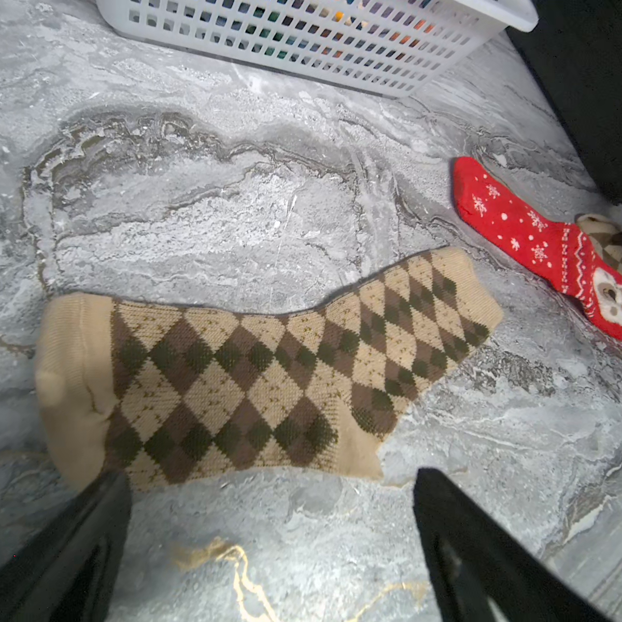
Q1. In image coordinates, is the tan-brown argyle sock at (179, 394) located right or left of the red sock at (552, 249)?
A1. Left.

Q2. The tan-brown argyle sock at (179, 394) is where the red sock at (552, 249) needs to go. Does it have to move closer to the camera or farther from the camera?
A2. Closer.

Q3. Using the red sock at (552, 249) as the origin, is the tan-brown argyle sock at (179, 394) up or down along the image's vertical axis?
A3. Down.

